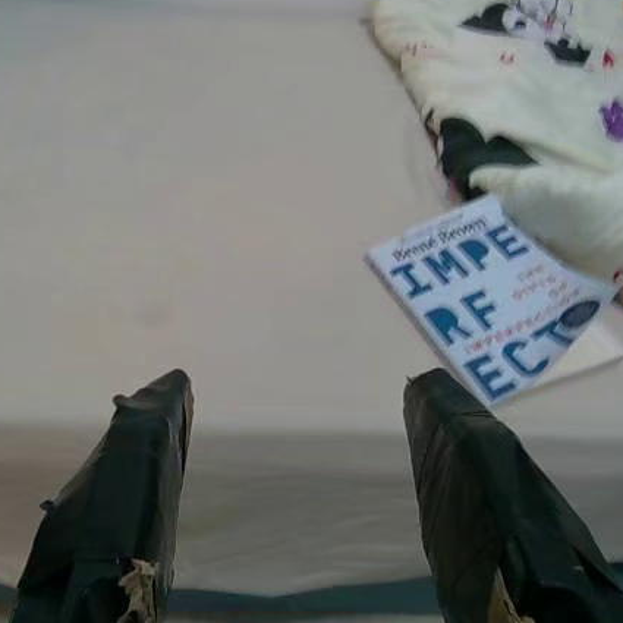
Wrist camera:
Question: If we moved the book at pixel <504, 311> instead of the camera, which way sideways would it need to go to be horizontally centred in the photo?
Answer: Left

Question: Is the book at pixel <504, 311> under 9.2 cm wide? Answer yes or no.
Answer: No

